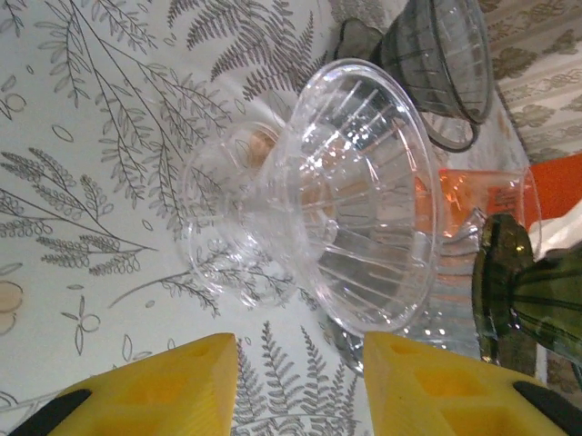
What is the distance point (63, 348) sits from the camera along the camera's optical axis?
12.8 cm

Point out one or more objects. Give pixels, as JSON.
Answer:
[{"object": "clear dripper", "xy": [355, 201]}]

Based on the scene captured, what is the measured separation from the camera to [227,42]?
19.3 cm

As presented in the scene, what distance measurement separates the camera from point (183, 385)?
2.60 inches

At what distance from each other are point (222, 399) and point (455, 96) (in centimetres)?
20.2

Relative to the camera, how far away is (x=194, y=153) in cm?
17.3

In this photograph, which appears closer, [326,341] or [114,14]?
[114,14]

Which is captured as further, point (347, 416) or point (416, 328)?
point (347, 416)

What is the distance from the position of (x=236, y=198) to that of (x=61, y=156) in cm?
8.1

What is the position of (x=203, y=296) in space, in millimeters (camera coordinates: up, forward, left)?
(-38, 170, 44)

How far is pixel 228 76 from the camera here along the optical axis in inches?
7.55

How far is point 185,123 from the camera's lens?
0.559 ft

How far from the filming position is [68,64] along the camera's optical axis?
137 mm

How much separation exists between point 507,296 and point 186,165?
0.173 metres

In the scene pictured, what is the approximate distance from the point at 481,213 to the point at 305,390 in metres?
0.146

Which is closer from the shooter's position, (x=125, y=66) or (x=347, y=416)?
(x=125, y=66)

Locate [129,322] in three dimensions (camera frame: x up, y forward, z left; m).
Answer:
(-0.043, 0.145, 0.068)

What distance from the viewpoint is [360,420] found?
0.820 ft
